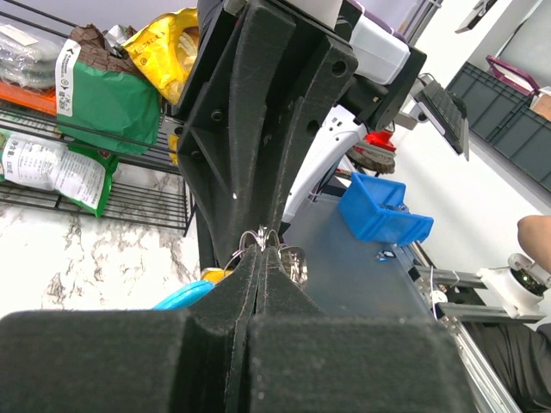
Depth difference? the spot at pixel column 438, row 60 vs. the spot at pixel column 435, row 395.
=> 100.8 inches.
what depth is the spot at pixel column 305, row 27 at
=> 6.3 inches.
In this photo, does the spot at pixel column 17, row 196 lie less than 10 inches from the point the shot was taken from?
=> Nope.
How do the spot at pixel column 523, row 146 and the spot at pixel column 321, row 43 compare, which is closer to the camera?
=> The spot at pixel column 321, row 43.
